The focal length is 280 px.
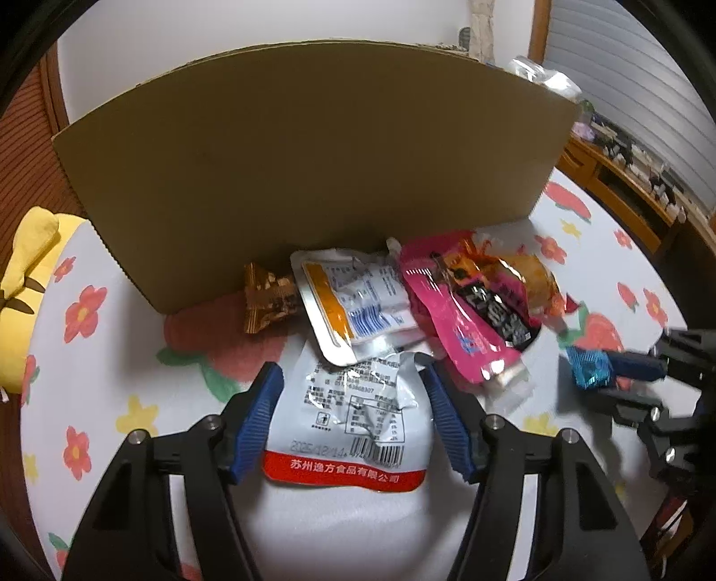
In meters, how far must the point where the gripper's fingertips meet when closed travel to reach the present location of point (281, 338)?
0.04

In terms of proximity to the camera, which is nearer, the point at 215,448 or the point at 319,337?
the point at 215,448

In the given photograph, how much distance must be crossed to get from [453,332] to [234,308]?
11.7 centimetres

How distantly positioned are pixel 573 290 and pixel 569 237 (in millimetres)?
78

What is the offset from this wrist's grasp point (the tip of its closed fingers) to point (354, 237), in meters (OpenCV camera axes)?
(-0.001, -0.069, 0.023)

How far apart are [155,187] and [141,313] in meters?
0.10

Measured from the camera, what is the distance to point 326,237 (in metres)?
0.14

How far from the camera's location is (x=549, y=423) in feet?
0.36

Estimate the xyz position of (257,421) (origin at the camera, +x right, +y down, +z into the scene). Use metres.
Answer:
(-0.034, 0.043, 0.082)

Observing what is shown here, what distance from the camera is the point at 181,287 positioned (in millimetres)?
128

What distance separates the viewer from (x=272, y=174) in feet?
0.33

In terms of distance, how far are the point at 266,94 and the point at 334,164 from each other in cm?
4.4

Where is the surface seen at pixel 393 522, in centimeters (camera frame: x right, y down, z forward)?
(1.6, 9.5, 8.6)

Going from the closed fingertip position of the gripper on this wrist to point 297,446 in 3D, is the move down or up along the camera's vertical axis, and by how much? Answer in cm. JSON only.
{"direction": "down", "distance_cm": 2.1}

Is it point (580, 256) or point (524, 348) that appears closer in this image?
point (524, 348)

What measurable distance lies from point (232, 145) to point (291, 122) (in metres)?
0.02

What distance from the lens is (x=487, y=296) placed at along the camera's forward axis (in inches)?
5.07

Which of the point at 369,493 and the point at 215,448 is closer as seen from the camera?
the point at 215,448

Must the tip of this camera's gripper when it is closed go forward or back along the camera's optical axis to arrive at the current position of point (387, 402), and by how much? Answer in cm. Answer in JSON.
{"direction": "back", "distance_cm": 3.0}

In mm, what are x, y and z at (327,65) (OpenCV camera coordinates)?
(-10, -81, 70)

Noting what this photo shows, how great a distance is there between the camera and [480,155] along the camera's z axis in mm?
132

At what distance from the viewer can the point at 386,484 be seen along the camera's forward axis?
0.09m

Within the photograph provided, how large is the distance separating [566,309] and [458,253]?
0.268 ft

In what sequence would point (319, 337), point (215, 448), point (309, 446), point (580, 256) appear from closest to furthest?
1. point (215, 448)
2. point (309, 446)
3. point (319, 337)
4. point (580, 256)

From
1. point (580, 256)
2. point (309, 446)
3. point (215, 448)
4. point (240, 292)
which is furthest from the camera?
point (580, 256)

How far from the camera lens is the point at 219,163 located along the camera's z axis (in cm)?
8.7

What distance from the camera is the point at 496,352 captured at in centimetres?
11.8
